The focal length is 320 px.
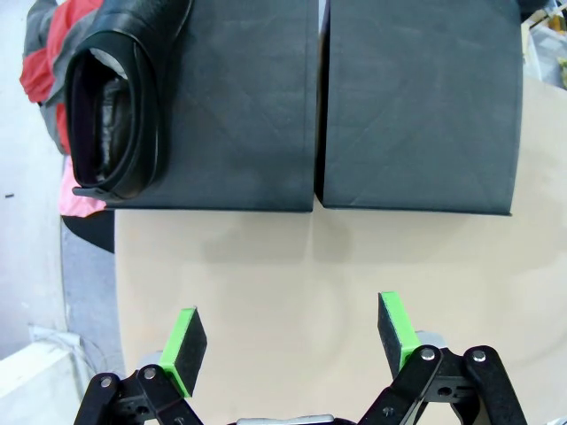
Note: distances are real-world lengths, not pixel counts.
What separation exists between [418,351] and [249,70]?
258mm

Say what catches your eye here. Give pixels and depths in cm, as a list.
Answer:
- black stand (416, 106): 27.0 cm

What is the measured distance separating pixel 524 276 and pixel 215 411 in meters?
0.46

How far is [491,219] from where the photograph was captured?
1.169 ft

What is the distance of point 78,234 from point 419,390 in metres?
0.98

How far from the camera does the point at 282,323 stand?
0.36 metres

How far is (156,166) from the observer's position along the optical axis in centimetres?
25.9

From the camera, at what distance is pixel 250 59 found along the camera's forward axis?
26.3 centimetres

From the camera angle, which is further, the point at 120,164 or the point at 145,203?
the point at 145,203

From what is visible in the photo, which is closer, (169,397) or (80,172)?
(169,397)

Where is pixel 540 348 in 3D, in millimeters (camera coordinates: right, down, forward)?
(401, 207, 362)

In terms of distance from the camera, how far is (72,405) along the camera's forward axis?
46.84 inches

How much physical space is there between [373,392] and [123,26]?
0.47m

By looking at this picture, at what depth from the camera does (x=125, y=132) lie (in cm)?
24.6

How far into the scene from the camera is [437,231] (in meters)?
0.36

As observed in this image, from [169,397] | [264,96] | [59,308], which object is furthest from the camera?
[59,308]

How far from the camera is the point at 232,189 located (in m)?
0.29

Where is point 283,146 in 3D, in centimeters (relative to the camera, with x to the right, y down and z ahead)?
(-0.2, -6.3, 28.3)
